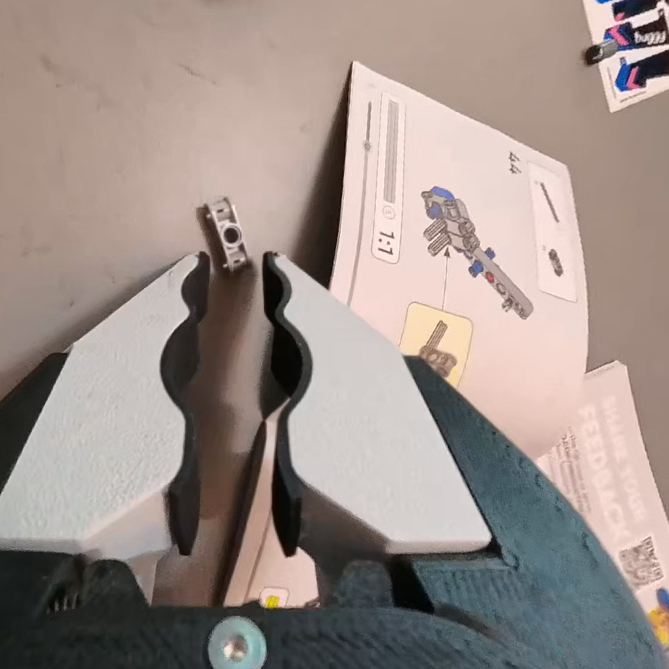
The camera sees pixel (441, 237) at a depth of 172 mm.
In terms of distance to the camera, between pixel (57, 224) and pixel (516, 278) the larger belongs to pixel (516, 278).
Measured from the camera, pixel (437, 196) is 175 mm away.
